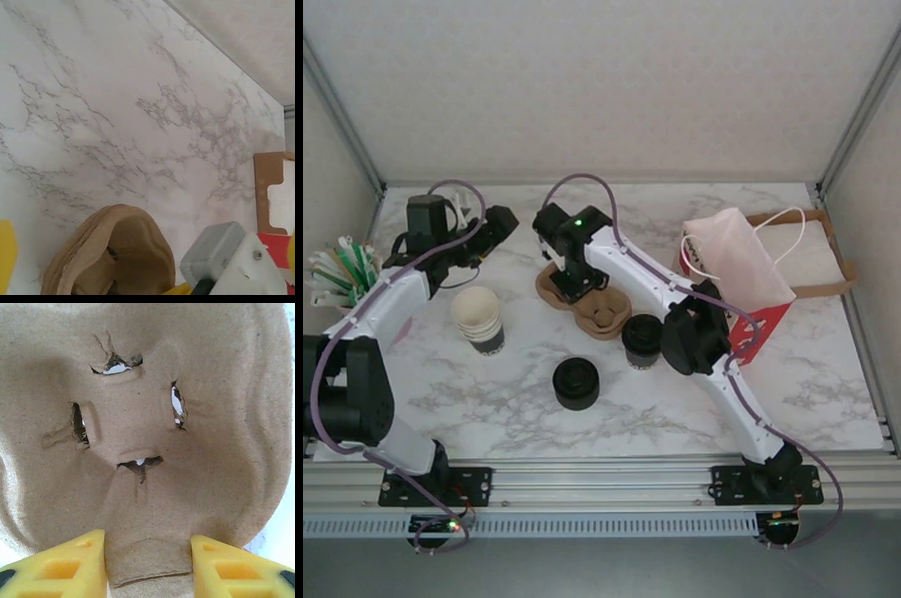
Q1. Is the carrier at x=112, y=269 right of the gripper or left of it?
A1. left

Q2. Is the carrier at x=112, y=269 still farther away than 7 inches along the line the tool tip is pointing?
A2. no

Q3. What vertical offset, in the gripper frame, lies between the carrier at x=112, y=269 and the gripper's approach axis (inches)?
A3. down: 6.3

